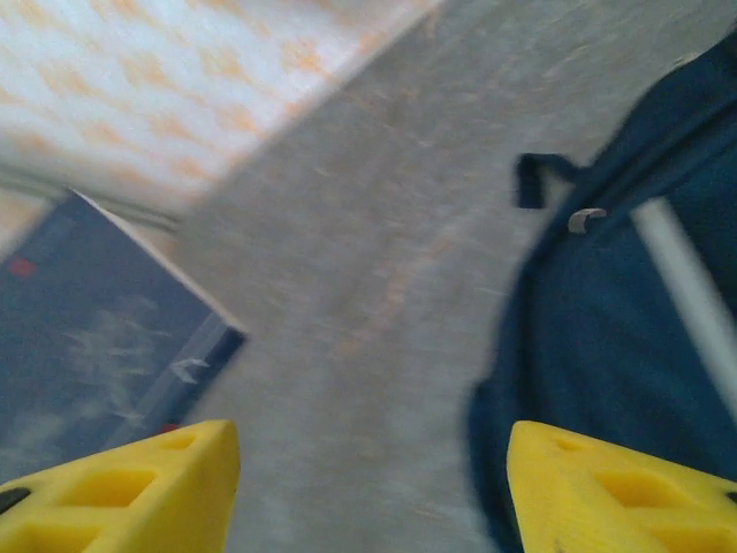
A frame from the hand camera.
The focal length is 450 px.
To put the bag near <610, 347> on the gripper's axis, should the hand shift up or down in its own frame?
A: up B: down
B
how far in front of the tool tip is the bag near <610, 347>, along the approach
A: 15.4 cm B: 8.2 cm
B
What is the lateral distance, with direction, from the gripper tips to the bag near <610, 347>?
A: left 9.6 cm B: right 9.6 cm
B
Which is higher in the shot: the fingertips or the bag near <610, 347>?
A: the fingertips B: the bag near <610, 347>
B
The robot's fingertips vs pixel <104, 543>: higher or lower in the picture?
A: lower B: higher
B
